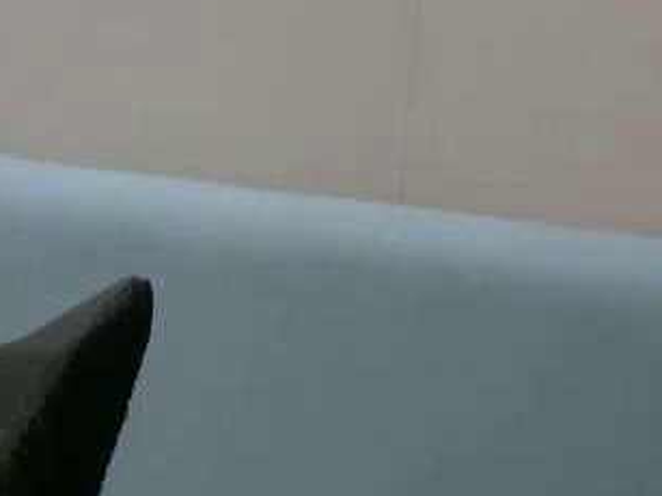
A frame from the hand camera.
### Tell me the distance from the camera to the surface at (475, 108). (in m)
Roughly 0.471 metres.

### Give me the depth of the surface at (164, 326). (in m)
Roughly 0.396 metres.

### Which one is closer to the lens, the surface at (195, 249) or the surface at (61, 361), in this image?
The surface at (61, 361).

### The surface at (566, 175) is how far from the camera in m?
Roughly 0.476 metres.

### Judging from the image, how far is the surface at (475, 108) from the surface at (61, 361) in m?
Roughly 0.406 metres.

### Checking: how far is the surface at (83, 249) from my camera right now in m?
Roughly 0.394 metres.

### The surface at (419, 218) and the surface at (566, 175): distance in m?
Roughly 0.140 metres.

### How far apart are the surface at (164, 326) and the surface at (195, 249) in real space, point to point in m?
Roughly 0.038 metres.

